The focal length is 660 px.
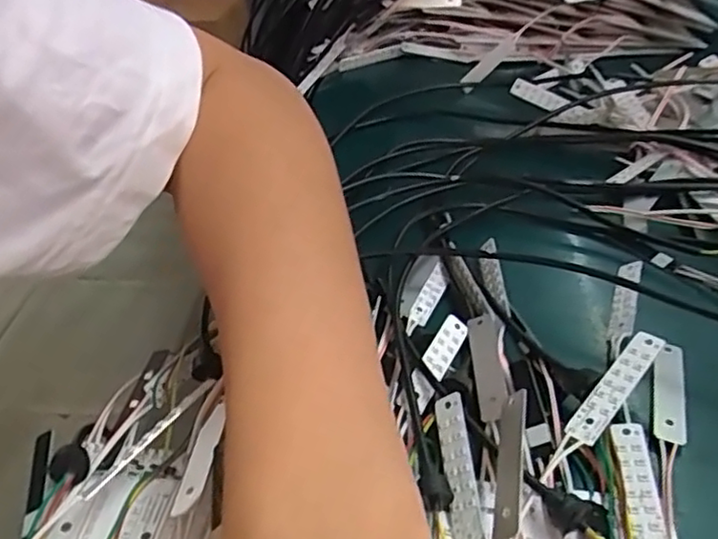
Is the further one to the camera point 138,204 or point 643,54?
point 643,54

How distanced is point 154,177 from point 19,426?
1134 mm

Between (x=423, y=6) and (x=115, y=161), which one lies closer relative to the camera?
(x=115, y=161)

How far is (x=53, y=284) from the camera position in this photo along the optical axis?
1473 mm

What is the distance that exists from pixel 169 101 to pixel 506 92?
34.7cm

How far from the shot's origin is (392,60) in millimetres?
573

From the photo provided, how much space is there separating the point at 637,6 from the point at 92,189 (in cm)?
50.4

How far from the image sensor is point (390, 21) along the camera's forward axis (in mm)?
564

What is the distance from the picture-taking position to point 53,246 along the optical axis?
24.3 cm

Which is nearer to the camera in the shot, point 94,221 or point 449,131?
point 94,221

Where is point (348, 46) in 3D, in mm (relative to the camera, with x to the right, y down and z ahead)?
(-10, -196, 580)

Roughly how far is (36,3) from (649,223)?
32.0 centimetres

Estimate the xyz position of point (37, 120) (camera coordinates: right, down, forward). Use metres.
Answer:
(-0.102, -0.047, 0.209)

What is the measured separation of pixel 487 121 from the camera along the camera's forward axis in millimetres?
473

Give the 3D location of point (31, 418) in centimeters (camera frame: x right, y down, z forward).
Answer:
(-59.7, 27.0, 120.0)

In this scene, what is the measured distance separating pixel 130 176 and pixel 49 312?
1276mm

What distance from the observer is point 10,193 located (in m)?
0.22

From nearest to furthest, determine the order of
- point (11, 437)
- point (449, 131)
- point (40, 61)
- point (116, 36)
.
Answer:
point (40, 61)
point (116, 36)
point (449, 131)
point (11, 437)

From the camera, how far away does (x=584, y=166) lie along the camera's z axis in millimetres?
423

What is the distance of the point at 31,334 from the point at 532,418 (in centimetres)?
127.8

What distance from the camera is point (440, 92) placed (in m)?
0.52

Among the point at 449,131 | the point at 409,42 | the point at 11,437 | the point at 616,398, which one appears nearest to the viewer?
the point at 616,398

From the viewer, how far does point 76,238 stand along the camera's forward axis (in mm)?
245
